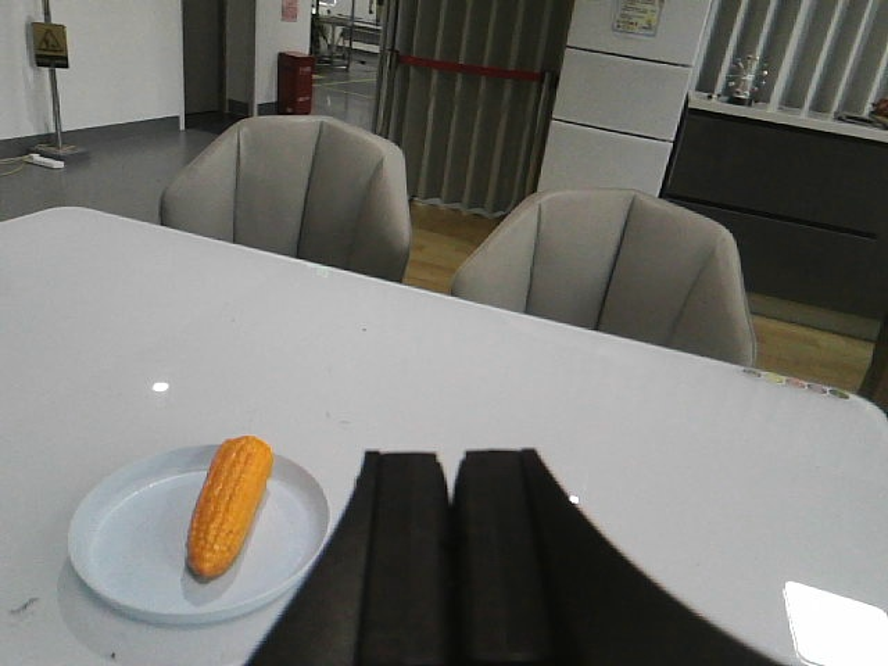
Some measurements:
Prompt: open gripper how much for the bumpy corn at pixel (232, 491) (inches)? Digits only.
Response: 1.6

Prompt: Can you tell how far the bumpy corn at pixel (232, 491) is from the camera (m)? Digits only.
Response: 0.516

